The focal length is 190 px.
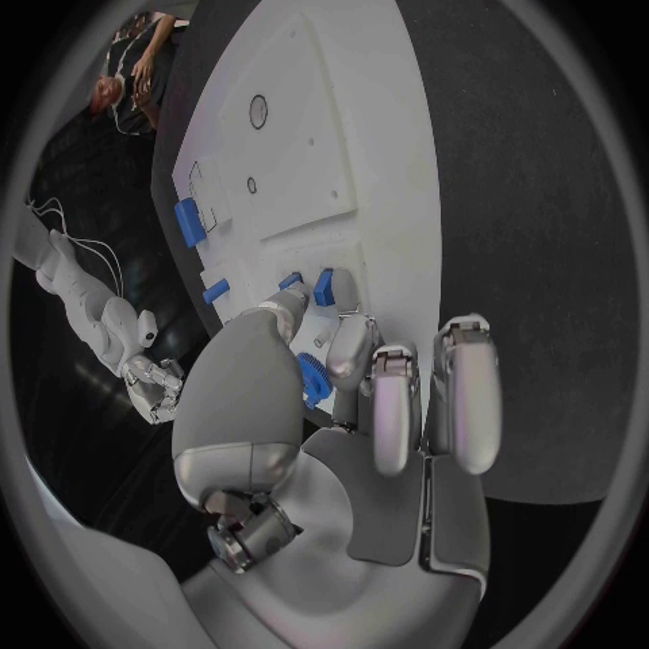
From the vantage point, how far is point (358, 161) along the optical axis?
92 millimetres

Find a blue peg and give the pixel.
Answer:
(323, 285)

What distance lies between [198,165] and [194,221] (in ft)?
0.317

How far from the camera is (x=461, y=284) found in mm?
94

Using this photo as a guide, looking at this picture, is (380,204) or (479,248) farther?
(380,204)

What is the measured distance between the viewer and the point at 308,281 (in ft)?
0.505

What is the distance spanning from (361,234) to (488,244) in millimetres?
78

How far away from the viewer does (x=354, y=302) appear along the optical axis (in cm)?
12.9

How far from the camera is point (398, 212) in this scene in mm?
96

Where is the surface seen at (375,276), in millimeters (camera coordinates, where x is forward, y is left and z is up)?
(126, -34, 28)

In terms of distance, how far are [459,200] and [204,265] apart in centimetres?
38.4

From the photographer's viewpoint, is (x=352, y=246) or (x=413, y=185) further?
(x=352, y=246)

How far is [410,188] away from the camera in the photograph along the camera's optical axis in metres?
0.085

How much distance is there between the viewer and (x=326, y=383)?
0.219 meters

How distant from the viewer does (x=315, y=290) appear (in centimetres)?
13.0

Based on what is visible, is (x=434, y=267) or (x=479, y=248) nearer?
(x=479, y=248)

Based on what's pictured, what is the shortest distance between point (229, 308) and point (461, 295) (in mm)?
317

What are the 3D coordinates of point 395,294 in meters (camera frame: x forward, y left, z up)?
(0.124, -0.048, 0.018)
